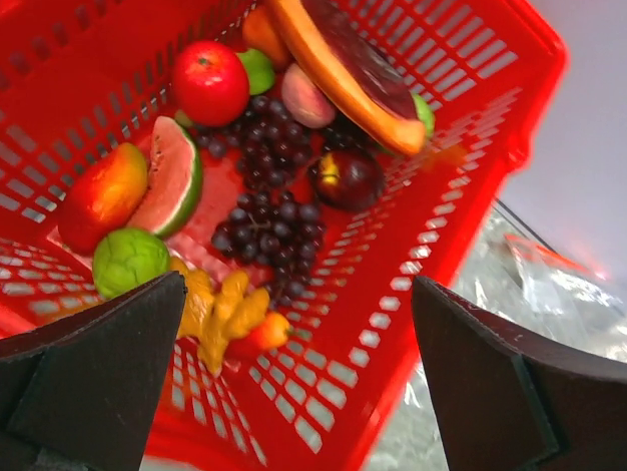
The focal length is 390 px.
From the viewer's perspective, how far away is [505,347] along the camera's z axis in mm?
80

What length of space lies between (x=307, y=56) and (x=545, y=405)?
0.378 meters

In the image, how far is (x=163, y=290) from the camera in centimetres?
12.8

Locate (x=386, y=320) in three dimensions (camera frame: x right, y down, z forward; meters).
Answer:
(0.053, 0.061, 0.284)

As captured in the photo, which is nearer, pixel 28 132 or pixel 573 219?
pixel 28 132

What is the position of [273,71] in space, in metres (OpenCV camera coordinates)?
(-0.048, -0.196, 0.469)

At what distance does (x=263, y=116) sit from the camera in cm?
44.4

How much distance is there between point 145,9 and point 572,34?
0.388m

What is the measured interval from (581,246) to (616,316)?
0.114 meters

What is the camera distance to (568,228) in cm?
59.8

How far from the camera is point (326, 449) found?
0.782 feet

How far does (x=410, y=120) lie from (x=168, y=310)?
33.4 cm

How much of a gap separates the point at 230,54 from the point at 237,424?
32.9 centimetres

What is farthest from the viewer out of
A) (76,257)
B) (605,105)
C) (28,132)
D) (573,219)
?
(573,219)

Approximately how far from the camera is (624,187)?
483 mm

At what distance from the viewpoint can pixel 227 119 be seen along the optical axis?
0.406 meters

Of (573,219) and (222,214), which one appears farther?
(573,219)

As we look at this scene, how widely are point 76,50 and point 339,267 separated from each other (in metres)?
0.292

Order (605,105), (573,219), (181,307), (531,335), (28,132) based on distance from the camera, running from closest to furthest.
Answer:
1. (531,335)
2. (181,307)
3. (28,132)
4. (605,105)
5. (573,219)

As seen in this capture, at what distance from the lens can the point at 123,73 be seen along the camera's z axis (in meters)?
0.332

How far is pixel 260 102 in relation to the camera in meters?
0.444

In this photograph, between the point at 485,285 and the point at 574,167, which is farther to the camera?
the point at 485,285

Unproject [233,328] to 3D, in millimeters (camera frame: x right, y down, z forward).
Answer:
(-75, 87, 369)
